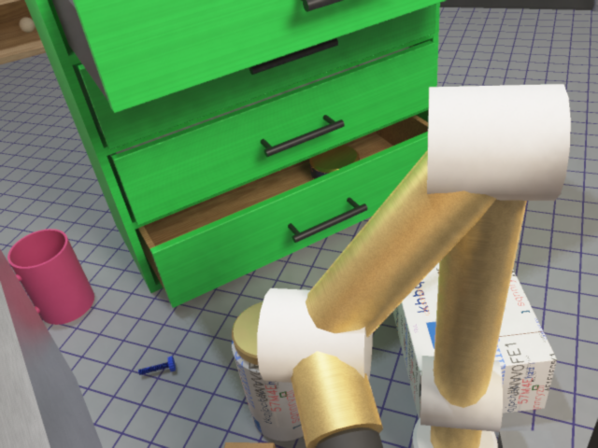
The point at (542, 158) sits 0.302 meters from the camera.
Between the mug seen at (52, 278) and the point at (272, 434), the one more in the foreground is the point at (272, 434).
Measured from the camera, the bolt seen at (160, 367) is 0.748 meters away.
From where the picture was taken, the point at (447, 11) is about 1.561 meters away.
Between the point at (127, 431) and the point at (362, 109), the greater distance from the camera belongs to the point at (362, 109).
